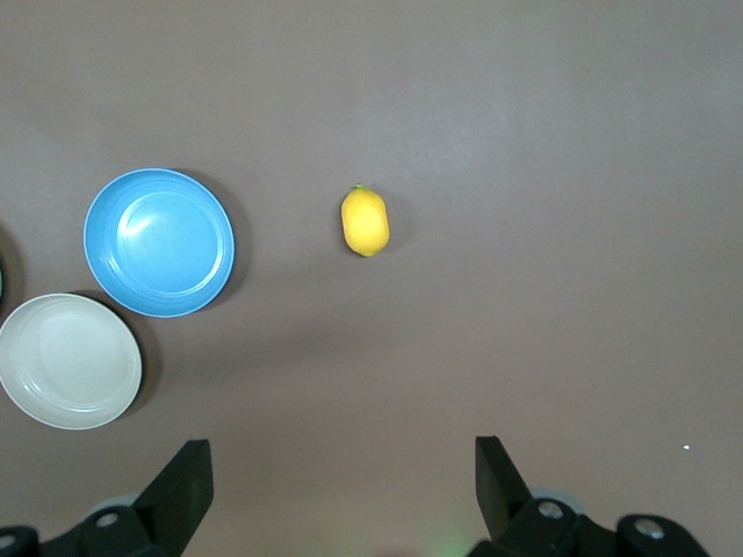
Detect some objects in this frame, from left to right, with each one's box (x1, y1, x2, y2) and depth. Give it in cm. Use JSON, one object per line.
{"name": "white plate", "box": [0, 294, 142, 429], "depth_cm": 63.5}
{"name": "blue plate", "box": [84, 168, 235, 317], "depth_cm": 60.9}
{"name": "yellow lemon", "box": [341, 183, 390, 256], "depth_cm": 55.6}

